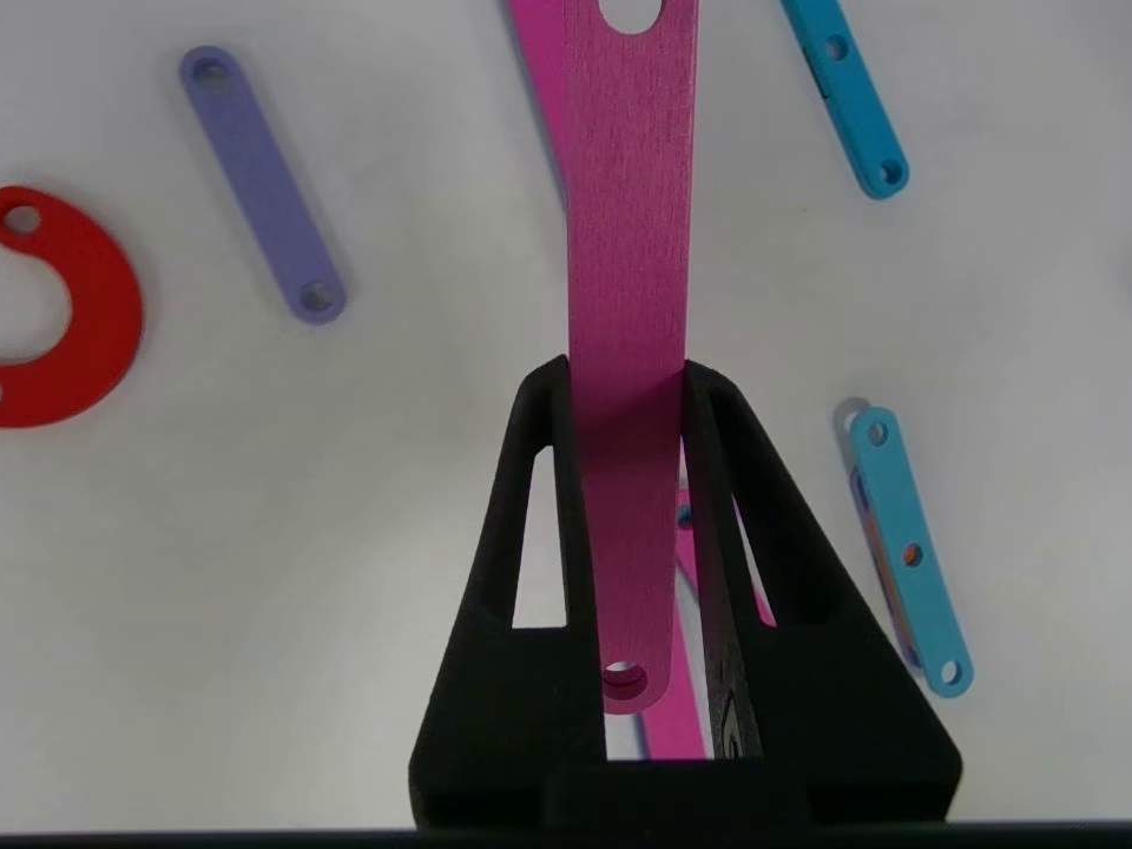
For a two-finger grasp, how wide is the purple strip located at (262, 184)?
~1.8 centimetres
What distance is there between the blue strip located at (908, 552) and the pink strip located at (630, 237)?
~23.1 centimetres
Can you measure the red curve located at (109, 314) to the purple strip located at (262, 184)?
~5.9 centimetres
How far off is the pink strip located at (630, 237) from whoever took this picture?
~11.7 centimetres
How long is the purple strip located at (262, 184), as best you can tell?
~9.1 centimetres
